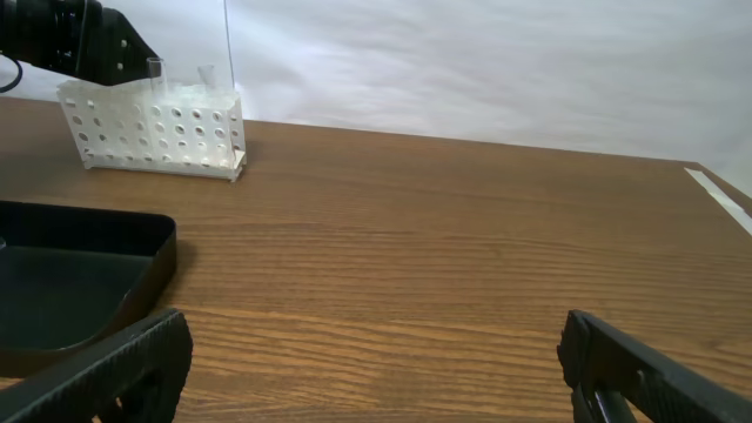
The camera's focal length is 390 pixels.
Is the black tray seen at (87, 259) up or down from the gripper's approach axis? Down
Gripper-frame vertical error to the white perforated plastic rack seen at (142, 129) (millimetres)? Down 45 millimetres
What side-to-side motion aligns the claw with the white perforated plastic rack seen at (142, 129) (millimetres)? Left 265 millimetres
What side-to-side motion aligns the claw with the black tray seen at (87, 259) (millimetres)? Left 253 millimetres
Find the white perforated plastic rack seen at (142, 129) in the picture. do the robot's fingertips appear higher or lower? Lower
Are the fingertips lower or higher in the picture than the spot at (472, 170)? Lower
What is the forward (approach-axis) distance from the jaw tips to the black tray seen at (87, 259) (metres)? About 0.196 metres
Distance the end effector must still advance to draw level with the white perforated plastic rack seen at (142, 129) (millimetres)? About 343 millimetres
